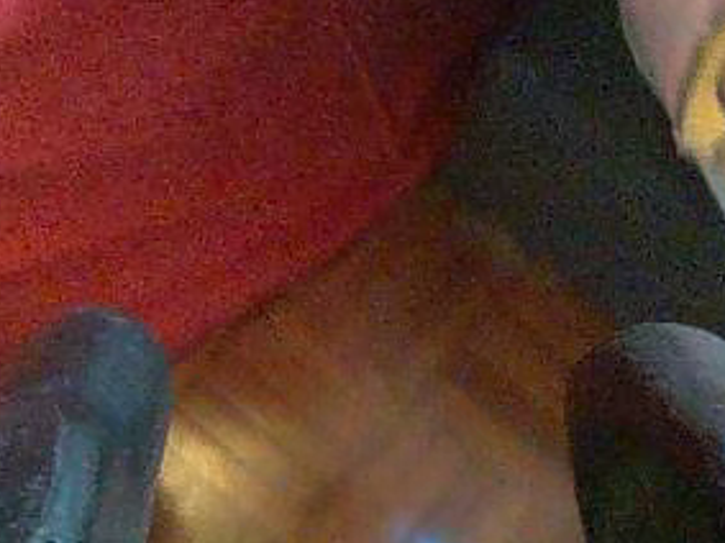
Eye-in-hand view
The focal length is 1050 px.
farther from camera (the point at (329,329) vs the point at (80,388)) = The point at (329,329)
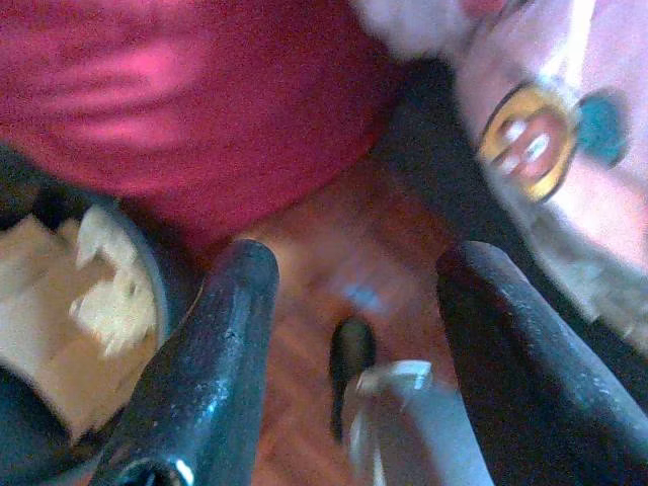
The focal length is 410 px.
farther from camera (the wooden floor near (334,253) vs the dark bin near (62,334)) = The wooden floor
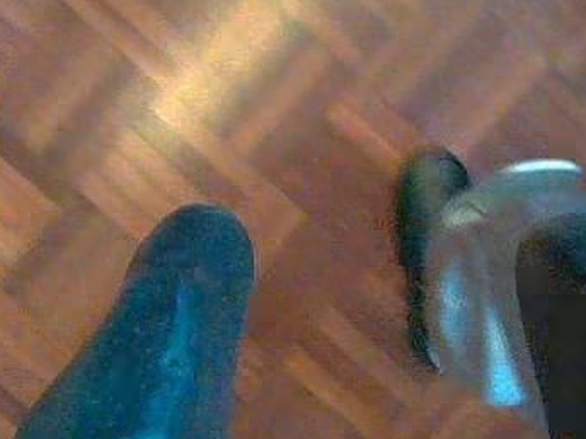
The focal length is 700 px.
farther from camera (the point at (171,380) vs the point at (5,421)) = The point at (5,421)
